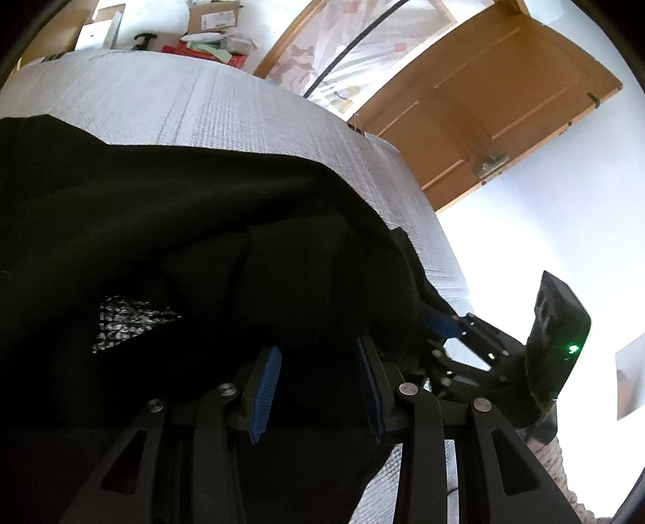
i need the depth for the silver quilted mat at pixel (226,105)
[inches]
Its depth is about 8.8 inches.
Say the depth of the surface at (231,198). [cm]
12.6 centimetres or so.
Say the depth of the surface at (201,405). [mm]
I'd estimate 67 millimetres.
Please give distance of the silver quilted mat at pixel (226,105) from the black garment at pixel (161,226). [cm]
I'd say 21.4 centimetres.
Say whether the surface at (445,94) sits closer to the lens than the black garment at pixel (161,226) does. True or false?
false
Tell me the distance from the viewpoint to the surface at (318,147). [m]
I'd say 0.297 metres.
